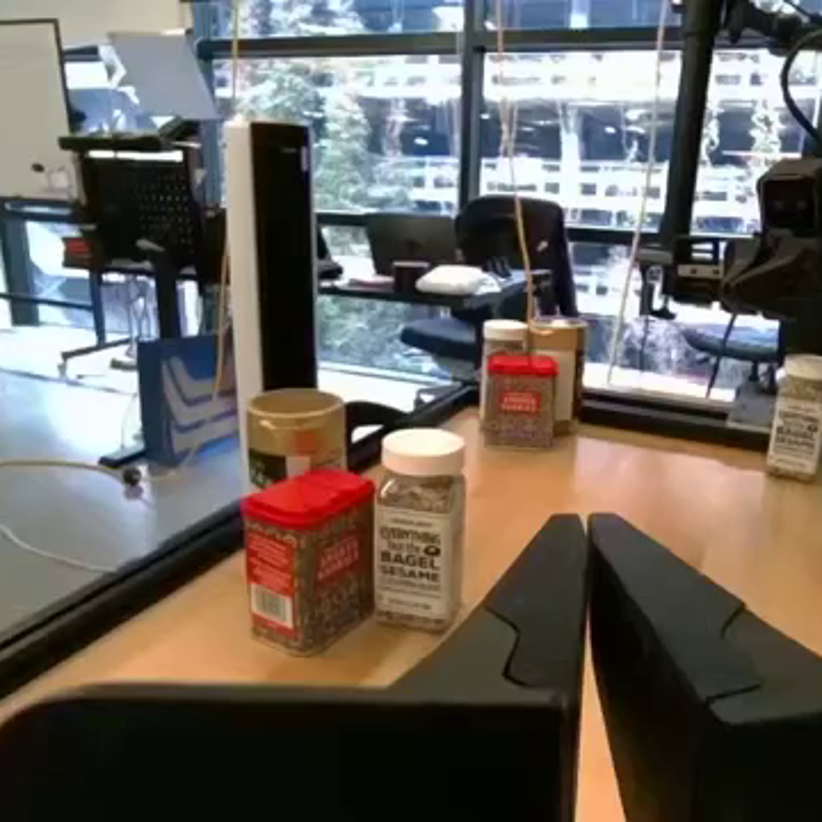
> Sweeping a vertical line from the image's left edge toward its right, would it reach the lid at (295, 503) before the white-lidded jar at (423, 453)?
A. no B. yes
B. yes
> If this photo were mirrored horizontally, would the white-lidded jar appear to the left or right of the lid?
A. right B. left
B. left
